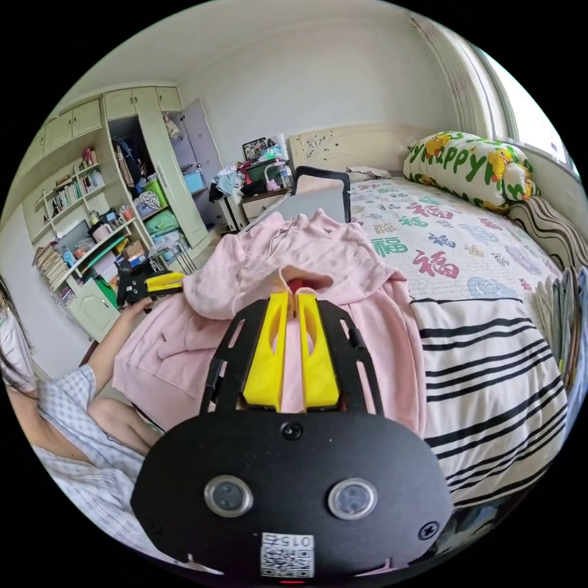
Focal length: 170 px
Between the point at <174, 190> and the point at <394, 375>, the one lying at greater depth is the point at <174, 190>.
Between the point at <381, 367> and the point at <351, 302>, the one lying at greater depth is the point at <351, 302>.
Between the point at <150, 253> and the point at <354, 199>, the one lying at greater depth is the point at <150, 253>.
